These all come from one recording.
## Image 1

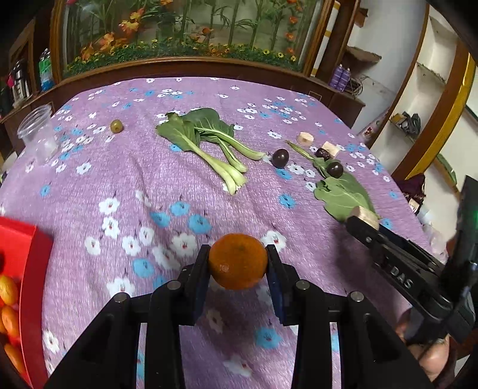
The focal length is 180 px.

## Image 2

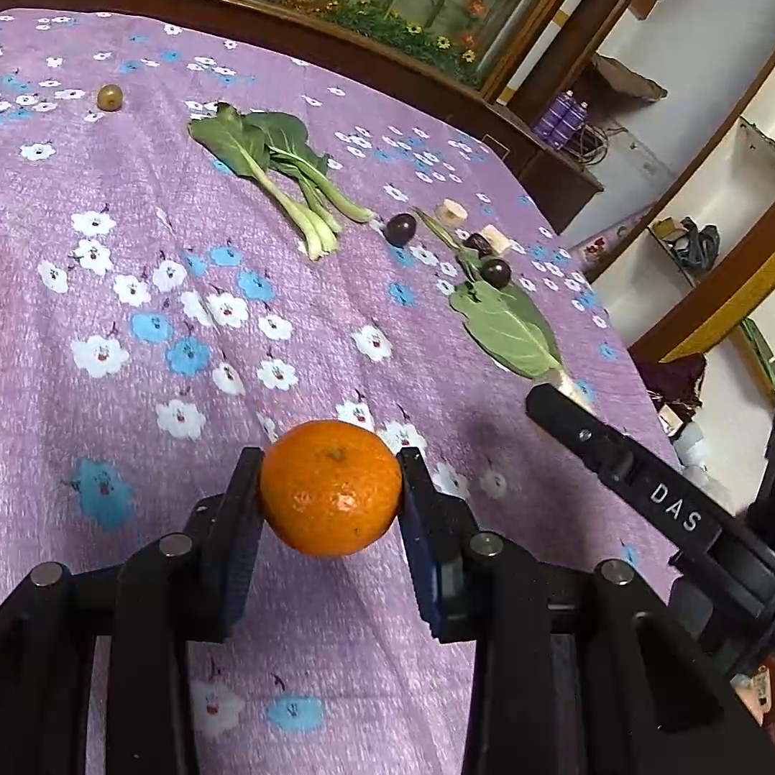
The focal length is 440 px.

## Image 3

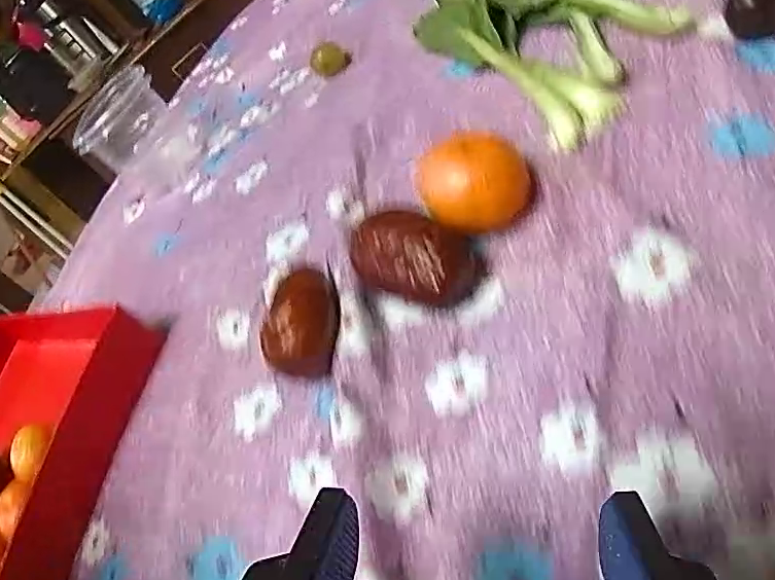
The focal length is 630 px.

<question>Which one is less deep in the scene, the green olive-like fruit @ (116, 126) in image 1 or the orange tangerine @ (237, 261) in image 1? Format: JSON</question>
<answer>{"value": "orange tangerine"}</answer>
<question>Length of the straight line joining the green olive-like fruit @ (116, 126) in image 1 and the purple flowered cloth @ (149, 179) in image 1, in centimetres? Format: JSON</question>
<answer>{"value_cm": 14.3}</answer>
